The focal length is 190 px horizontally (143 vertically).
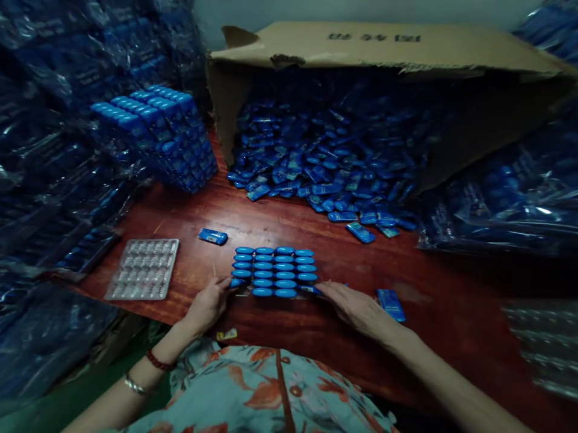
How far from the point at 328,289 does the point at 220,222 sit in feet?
1.031

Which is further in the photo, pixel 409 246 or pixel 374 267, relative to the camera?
pixel 409 246

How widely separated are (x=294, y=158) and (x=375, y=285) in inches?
17.37

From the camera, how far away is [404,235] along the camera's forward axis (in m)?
0.546

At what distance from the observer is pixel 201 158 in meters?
0.462

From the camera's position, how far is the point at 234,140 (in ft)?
1.686

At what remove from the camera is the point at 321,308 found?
0.400 metres

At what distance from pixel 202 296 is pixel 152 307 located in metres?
0.145

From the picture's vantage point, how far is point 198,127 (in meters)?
0.395

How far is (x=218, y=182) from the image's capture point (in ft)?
1.845

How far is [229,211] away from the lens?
49.9 centimetres

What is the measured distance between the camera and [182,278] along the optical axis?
38.0 centimetres

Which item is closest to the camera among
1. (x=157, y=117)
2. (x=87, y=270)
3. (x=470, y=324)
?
(x=157, y=117)

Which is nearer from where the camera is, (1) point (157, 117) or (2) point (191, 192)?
(1) point (157, 117)

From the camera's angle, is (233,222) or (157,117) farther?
(233,222)

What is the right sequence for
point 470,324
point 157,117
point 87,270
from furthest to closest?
point 470,324 > point 87,270 > point 157,117

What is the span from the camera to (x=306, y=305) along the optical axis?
0.399 meters

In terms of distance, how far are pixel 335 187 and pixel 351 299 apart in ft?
1.131

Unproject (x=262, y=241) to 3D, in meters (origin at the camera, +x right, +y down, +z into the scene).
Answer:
(-0.070, 0.082, 0.464)

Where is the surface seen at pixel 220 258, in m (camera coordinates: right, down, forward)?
(-0.162, 0.131, 0.422)

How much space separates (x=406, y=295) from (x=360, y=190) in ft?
1.043

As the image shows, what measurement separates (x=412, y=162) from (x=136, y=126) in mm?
581

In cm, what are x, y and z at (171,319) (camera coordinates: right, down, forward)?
(-23.1, 27.0, 33.6)
